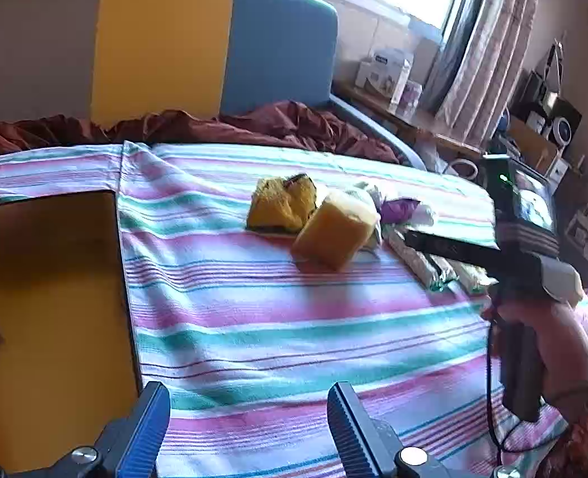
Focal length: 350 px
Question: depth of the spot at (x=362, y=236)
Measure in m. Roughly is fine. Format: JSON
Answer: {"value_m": 0.31}

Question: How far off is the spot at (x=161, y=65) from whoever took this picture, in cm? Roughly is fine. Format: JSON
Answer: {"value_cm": 83}

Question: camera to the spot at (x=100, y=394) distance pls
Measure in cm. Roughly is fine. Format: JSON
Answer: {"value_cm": 17}

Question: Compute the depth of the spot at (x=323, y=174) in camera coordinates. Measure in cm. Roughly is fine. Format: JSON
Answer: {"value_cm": 52}

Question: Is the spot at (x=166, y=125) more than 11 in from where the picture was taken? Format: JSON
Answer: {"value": true}

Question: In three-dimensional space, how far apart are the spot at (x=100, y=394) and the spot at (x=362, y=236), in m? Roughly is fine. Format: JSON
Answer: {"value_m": 0.25}

